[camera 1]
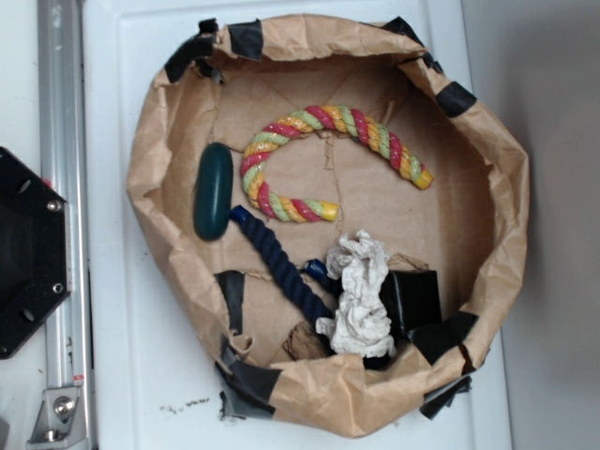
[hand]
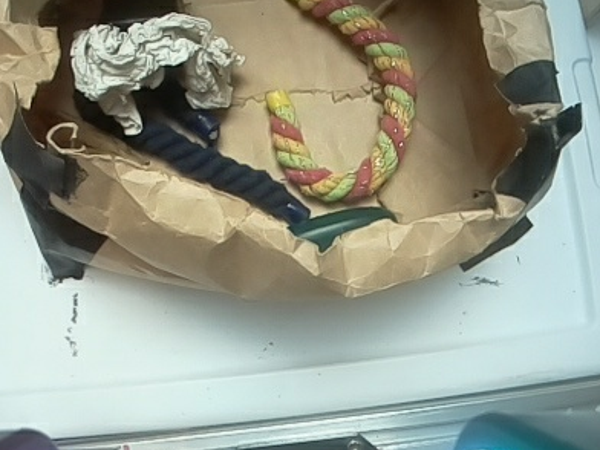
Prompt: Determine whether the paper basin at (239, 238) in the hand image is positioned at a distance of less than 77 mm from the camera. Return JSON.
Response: {"answer": false}

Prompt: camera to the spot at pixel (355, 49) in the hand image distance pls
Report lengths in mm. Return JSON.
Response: {"answer_mm": 326}

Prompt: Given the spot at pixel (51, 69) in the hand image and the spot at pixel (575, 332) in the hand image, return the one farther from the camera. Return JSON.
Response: {"answer": "spot at pixel (575, 332) in the hand image"}

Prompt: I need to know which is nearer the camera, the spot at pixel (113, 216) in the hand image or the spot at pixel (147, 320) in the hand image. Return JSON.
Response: {"answer": "spot at pixel (113, 216) in the hand image"}

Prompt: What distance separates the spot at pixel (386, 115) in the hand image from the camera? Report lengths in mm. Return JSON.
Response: {"answer_mm": 304}

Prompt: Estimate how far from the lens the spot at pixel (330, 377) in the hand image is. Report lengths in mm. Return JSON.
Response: {"answer_mm": 286}

